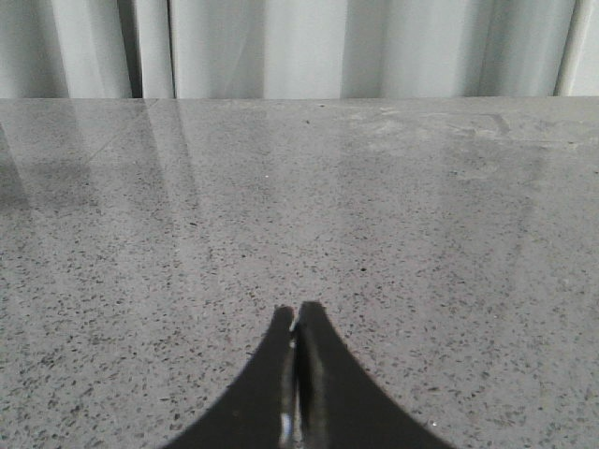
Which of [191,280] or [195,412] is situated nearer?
[195,412]

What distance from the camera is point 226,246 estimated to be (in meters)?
0.301

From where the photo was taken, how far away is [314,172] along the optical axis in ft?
1.356

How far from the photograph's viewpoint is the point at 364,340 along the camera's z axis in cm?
22.4

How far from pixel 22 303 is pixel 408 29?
0.552 metres

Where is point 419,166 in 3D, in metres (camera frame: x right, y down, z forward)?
(0.114, -0.044, 0.425)

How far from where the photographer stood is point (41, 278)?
0.271 metres

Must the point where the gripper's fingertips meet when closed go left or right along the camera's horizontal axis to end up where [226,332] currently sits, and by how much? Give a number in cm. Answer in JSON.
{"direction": "left", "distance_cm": 3.7}

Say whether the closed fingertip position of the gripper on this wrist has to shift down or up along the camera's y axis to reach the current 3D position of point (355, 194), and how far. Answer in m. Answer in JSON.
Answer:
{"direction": "up", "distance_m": 0.048}

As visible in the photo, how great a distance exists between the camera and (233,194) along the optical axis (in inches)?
14.71

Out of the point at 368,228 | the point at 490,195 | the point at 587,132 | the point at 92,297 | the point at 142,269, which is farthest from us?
the point at 587,132

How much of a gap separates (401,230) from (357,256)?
0.048 m

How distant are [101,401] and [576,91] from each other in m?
0.693

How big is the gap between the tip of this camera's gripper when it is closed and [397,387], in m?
0.101

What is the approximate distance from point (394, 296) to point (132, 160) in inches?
11.75

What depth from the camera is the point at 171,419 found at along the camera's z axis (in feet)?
0.608

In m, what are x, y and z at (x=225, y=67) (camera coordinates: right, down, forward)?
(-0.098, -0.201, 0.637)

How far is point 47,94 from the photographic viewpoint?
680 mm

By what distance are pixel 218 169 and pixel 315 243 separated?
157 mm

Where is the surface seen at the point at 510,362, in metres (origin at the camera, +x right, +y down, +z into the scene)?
(0.097, 0.068, 0.211)

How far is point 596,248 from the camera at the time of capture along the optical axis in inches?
11.69

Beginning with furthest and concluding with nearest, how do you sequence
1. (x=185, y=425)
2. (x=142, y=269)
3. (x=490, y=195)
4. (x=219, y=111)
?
1. (x=219, y=111)
2. (x=490, y=195)
3. (x=142, y=269)
4. (x=185, y=425)

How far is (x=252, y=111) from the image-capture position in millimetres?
596

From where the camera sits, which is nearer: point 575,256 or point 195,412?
point 195,412

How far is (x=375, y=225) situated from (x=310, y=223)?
0.152ft

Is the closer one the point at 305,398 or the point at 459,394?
the point at 305,398

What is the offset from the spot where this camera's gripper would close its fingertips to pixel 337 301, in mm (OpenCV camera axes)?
(19, 16, 133)
